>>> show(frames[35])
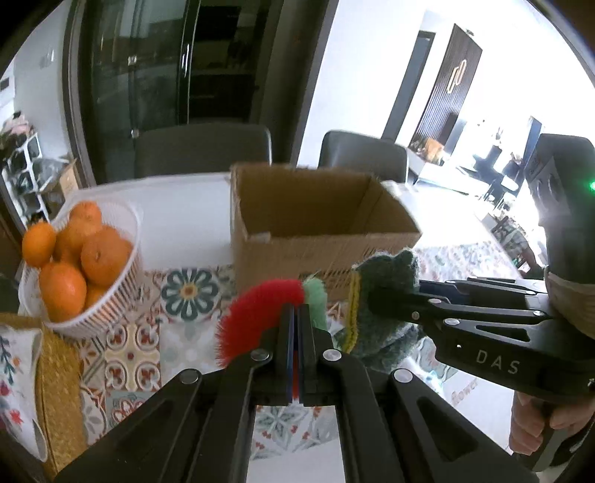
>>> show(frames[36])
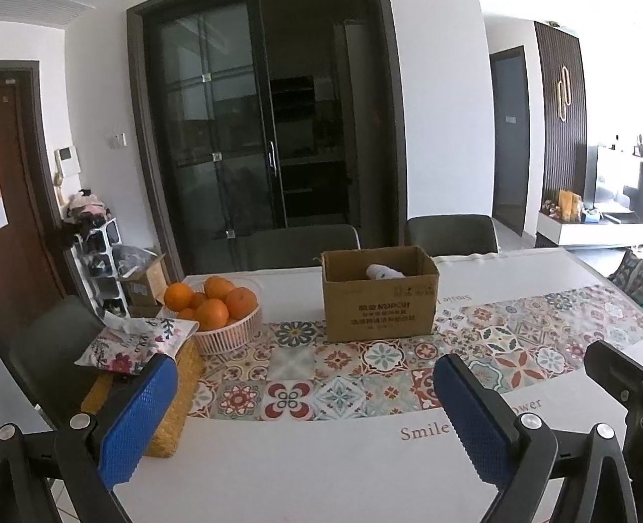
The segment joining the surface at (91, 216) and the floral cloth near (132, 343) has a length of 155.7 cm.
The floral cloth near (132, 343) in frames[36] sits 45.8 cm from the camera.
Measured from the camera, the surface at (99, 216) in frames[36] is 155.9 cm away.
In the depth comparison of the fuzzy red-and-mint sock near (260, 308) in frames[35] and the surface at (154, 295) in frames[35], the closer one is the fuzzy red-and-mint sock near (260, 308) in frames[35].
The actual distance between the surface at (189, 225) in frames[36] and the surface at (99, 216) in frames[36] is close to 62.0 cm.
